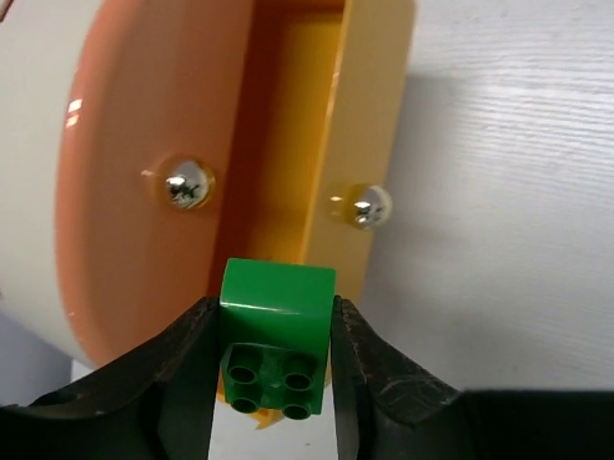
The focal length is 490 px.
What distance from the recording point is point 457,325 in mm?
356

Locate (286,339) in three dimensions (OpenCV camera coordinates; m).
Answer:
(-0.006, 0.031, 0.137)

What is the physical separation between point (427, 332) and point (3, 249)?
0.283m

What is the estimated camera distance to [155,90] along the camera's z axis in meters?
0.185

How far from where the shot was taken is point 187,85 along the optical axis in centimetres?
19.8

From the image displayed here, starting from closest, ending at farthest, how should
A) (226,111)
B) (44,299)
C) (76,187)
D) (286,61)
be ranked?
1. (76,187)
2. (44,299)
3. (226,111)
4. (286,61)

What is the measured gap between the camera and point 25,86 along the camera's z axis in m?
0.175

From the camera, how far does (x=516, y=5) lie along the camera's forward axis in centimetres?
32.8

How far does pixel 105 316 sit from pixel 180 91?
94 mm

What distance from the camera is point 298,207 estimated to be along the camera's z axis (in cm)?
29.9

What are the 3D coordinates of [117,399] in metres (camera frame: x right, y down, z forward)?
(-0.028, 0.025, 0.071)

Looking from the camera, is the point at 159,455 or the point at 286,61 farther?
the point at 286,61

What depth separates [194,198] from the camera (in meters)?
0.198

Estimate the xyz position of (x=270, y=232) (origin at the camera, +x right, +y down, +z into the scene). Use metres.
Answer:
(-0.023, 0.002, 0.311)

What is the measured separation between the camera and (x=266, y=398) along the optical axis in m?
0.152

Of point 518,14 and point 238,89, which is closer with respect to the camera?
point 238,89

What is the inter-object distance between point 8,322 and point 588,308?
0.555 meters

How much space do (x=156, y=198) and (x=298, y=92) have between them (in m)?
0.130

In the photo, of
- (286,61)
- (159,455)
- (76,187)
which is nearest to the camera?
(159,455)

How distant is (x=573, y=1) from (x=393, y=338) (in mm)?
255

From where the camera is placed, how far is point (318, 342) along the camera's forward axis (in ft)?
0.447

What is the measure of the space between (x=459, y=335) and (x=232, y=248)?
17.6 centimetres

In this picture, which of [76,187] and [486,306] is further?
[486,306]
